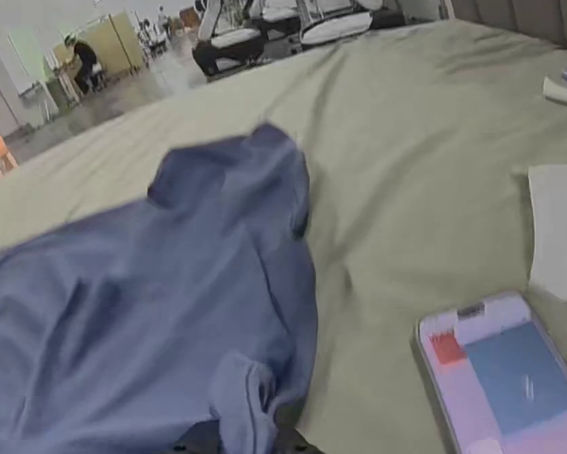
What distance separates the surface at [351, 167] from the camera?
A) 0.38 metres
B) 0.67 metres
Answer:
A
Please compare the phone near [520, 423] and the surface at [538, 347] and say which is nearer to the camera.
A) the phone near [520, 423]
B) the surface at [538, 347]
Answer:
A
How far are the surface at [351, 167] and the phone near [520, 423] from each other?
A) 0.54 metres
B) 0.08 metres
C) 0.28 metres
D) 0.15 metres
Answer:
C
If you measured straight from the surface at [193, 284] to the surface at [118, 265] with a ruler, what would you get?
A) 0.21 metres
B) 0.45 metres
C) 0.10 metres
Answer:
C
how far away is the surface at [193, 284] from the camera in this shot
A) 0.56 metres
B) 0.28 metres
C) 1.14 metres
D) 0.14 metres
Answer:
B
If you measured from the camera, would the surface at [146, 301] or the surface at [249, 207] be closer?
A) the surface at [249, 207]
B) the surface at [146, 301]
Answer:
B
